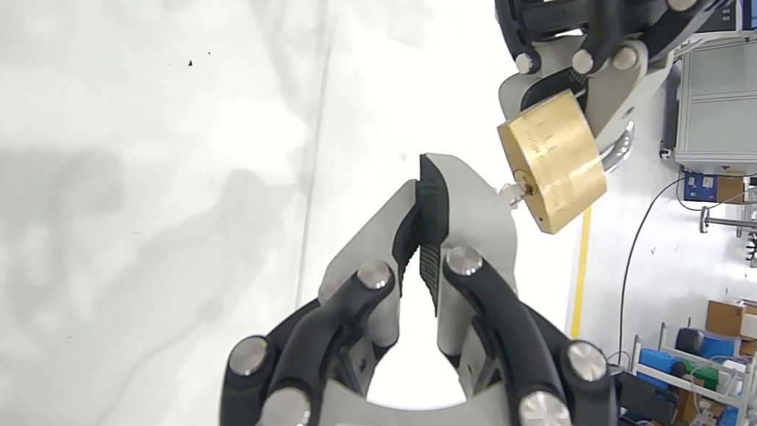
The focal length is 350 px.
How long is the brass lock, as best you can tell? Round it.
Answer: 5 cm
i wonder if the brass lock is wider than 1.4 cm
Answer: yes
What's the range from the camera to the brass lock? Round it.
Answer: 13 cm
